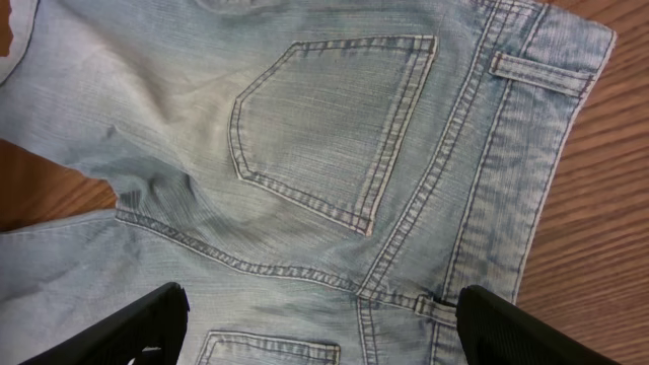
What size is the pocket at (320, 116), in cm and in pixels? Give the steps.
True size ~ 13.3 cm
Edges: (291, 201), (348, 40)
Size in the image = sqrt((348 - 291)**2 + (201 - 40)**2) = 171 px
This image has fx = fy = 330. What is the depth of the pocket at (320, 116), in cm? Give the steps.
Distance from the camera = focal length * true size / size in the image = 330 * 13.3 / 171 = 25.7 cm
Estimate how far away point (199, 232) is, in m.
0.279
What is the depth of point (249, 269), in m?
0.263
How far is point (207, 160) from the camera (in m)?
0.282
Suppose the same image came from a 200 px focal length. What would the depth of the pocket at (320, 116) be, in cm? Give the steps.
Distance from the camera = focal length * true size / size in the image = 200 * 13.3 / 171 = 15.6 cm
